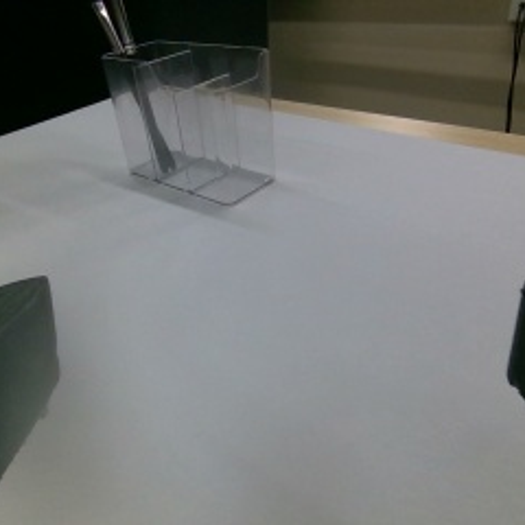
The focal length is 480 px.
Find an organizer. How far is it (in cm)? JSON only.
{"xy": [187, 88], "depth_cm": 32.2}
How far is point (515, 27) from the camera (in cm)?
121.3
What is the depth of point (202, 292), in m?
0.28
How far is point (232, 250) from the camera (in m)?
0.31
